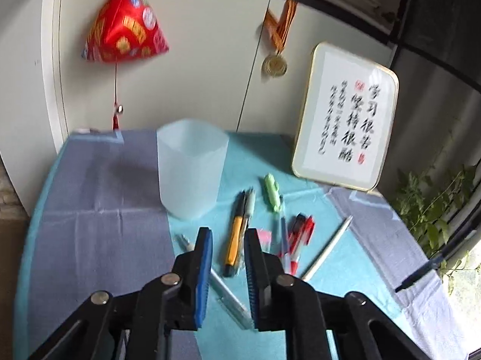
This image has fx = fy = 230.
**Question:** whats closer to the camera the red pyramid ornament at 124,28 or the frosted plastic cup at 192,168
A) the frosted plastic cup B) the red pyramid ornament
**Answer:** A) the frosted plastic cup

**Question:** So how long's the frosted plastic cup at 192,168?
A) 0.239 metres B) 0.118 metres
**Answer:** B) 0.118 metres

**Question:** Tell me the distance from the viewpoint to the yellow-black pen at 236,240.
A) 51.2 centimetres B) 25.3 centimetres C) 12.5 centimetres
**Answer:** B) 25.3 centimetres

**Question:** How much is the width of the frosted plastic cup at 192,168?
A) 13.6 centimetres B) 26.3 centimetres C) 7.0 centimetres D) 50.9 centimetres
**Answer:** C) 7.0 centimetres

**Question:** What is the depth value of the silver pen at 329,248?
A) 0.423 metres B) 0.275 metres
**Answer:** B) 0.275 metres

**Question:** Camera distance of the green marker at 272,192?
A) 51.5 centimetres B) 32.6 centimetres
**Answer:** B) 32.6 centimetres

